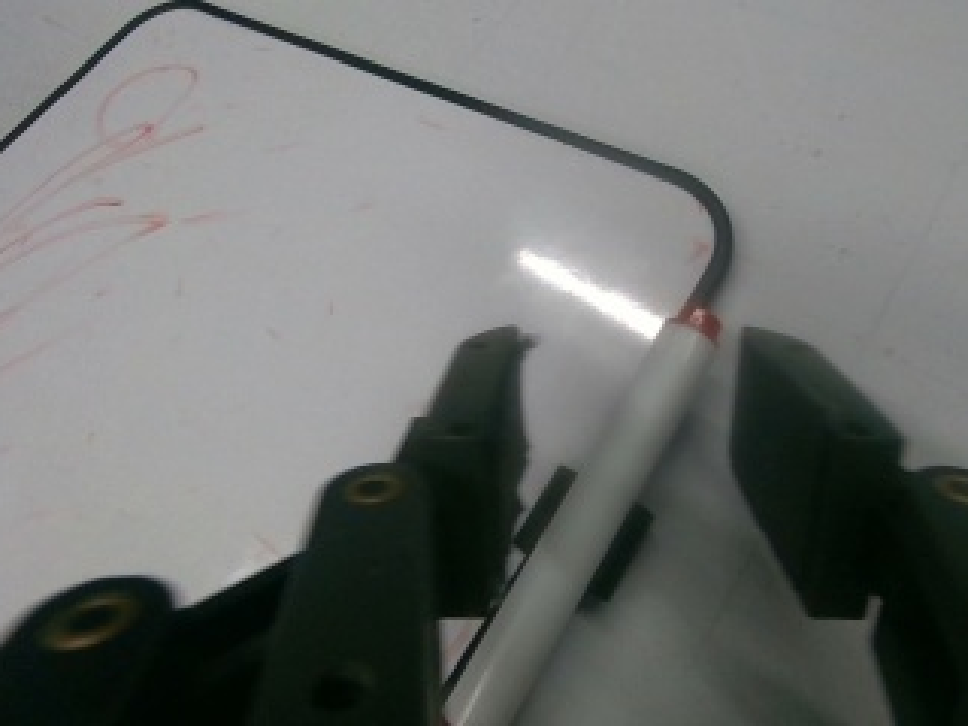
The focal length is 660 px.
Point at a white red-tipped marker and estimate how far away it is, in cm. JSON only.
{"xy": [603, 488], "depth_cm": 10.9}
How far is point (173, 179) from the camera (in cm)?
17.0
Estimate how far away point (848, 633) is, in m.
0.10
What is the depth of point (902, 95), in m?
0.14
